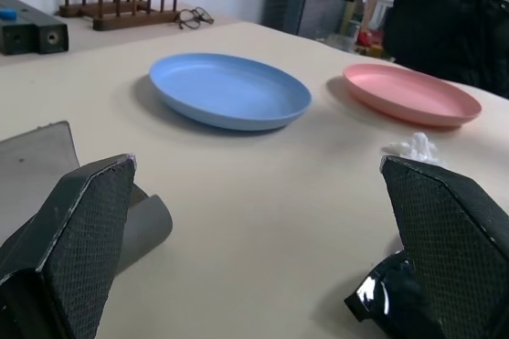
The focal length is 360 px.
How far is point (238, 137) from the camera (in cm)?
34.8
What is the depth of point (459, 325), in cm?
6.9
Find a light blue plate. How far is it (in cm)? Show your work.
Location: (229, 92)
Opposite edges: (150, 76), (306, 107)
Span in the image = sqrt((306 - 150)**2 + (107 - 76)**2) = 159 px
True span ~ 17.8 cm
Distance = focal length * true span / span in the image = 360 * 17.8 / 159 = 40.3 cm
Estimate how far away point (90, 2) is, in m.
0.716
